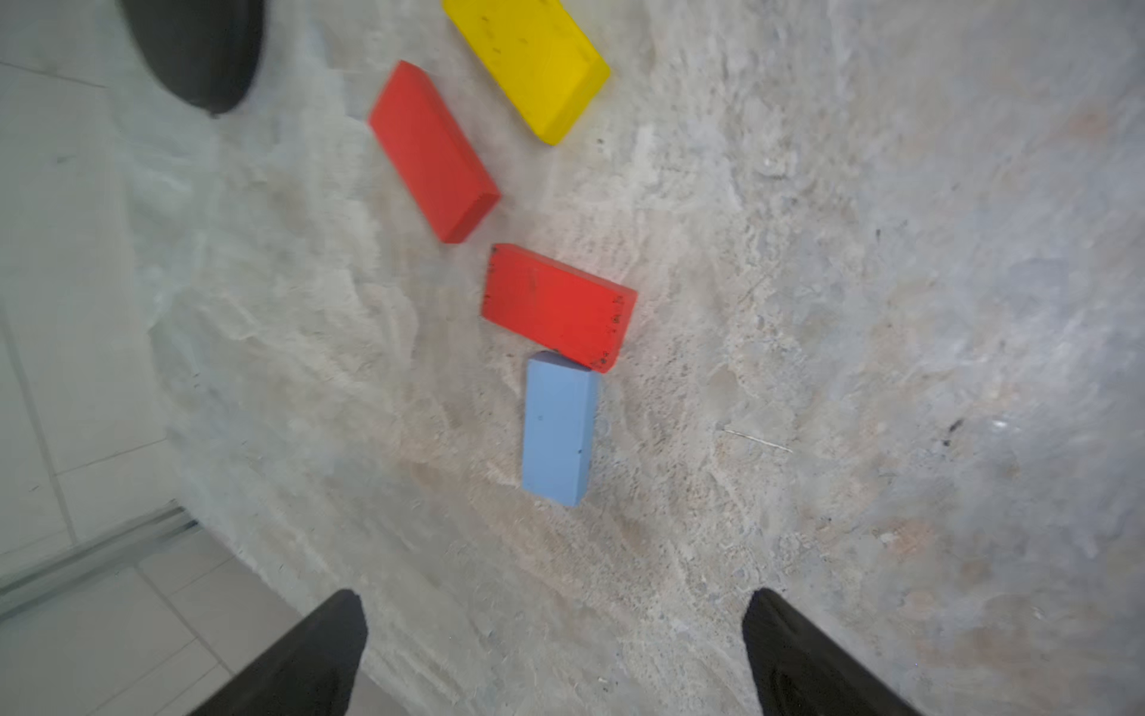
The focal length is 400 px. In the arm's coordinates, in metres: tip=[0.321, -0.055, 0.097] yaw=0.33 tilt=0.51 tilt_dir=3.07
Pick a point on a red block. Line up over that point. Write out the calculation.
Red block: pixel (558, 306)
Spot straight below the gripper: (647, 451)
Gap right in the image ≈ -0.032 m
Gap up in the image ≈ 0.057 m
Image right, in the arm's axes = (cos(yaw), sin(yaw)) = (cos(0.33), sin(0.33)) = (0.946, 0.324)
Image up, in the arm's axes = (-sin(yaw), cos(yaw)) = (-0.324, 0.946)
Move = gap right * image right + gap up * image up = -0.032 * (0.946, 0.324) + 0.057 * (-0.324, 0.946) = (-0.049, 0.044) m
Goal = tip + move = (0.321, -0.055) + (-0.049, 0.044) = (0.272, -0.011) m
Distance to move = sqrt((-0.049)^2 + 0.044^2) = 0.066 m
Lined up already (within 0.02 m)? 0.066 >= 0.02, so no
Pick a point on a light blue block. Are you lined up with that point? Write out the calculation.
Light blue block: pixel (559, 431)
Spot straight below the gripper: (647, 451)
Gap right in the image ≈ -0.033 m
Gap up in the image ≈ 0.007 m
Image right, in the arm's axes = (cos(yaw), sin(yaw)) = (cos(0.33), sin(0.33)) = (0.946, 0.324)
Image up, in the arm's axes = (-sin(yaw), cos(yaw)) = (-0.324, 0.946)
Move = gap right * image right + gap up * image up = -0.033 * (0.946, 0.324) + 0.007 * (-0.324, 0.946) = (-0.033, -0.004) m
Goal = tip + move = (0.321, -0.055) + (-0.033, -0.004) = (0.288, -0.059) m
Distance to move = sqrt((-0.033)^2 + (-0.004)^2) = 0.033 m
Lined up (within 0.02 m)? 0.033 >= 0.02, so no
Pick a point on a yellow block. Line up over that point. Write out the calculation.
Yellow block: pixel (529, 61)
Spot straight below the gripper: (647, 451)
Gap right in the image ≈ -0.041 m
Gap up in the image ≈ 0.131 m
Image right, in the arm's axes = (cos(yaw), sin(yaw)) = (cos(0.33), sin(0.33)) = (0.946, 0.324)
Image up, in the arm's axes = (-sin(yaw), cos(yaw)) = (-0.324, 0.946)
Move = gap right * image right + gap up * image up = -0.041 * (0.946, 0.324) + 0.131 * (-0.324, 0.946) = (-0.081, 0.111) m
Goal = tip + move = (0.321, -0.055) + (-0.081, 0.111) = (0.240, 0.056) m
Distance to move = sqrt((-0.081)^2 + 0.111^2) = 0.137 m
Lined up already (within 0.02 m)? 0.137 >= 0.02, so no
